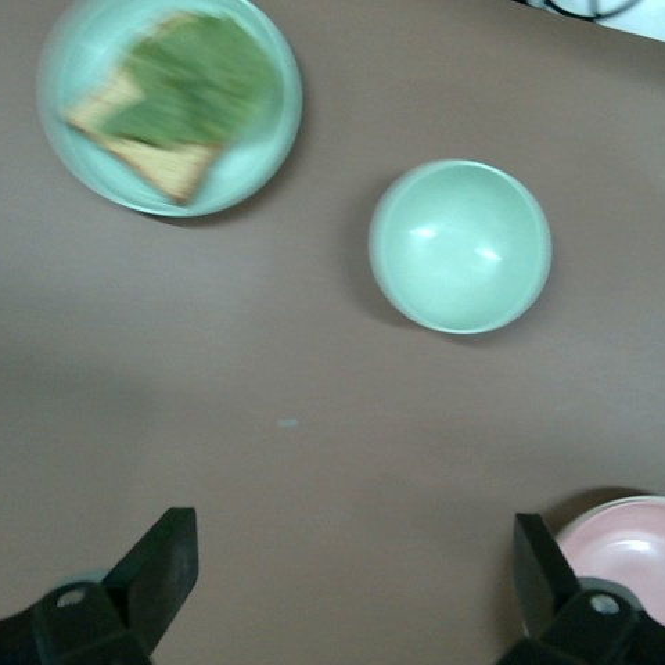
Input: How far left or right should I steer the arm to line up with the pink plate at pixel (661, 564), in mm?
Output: 241 millimeters right
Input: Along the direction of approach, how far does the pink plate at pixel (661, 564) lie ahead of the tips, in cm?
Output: ~27.7 centimeters
